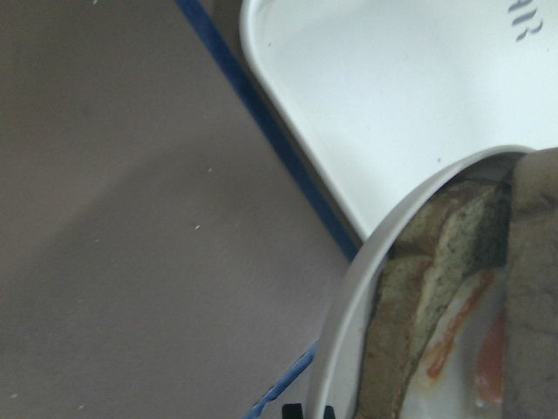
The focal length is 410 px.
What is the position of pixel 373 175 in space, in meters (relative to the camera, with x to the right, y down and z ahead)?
(0.060, -0.024, 0.259)

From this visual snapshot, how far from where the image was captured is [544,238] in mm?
140

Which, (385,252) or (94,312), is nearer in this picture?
(385,252)

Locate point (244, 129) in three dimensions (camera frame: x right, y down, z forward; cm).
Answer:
(-1.9, -4.4, 21.6)

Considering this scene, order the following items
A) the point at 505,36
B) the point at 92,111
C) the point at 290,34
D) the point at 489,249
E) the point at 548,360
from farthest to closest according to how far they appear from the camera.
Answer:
the point at 505,36, the point at 290,34, the point at 92,111, the point at 489,249, the point at 548,360

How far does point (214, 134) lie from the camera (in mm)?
210

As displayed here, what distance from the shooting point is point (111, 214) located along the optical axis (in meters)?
0.196

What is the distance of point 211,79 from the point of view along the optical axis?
20.3 centimetres

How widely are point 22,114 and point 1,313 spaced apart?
90 millimetres

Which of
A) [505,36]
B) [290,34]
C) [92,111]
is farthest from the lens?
[505,36]

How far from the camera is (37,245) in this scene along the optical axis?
18.4cm

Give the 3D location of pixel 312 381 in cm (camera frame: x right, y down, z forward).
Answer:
(1.1, 5.9, 14.0)

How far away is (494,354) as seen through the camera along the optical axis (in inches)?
6.67

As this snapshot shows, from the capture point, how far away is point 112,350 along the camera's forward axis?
21.0cm

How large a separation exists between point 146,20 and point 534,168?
17.4 cm

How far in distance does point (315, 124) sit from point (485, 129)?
0.477 feet

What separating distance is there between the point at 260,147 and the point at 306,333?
0.413 ft

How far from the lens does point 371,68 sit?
0.795ft

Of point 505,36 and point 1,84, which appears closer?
point 1,84

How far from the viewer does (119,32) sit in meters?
0.181

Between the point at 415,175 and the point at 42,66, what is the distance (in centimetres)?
22.2

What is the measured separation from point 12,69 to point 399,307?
182 millimetres

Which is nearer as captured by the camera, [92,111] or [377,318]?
[377,318]
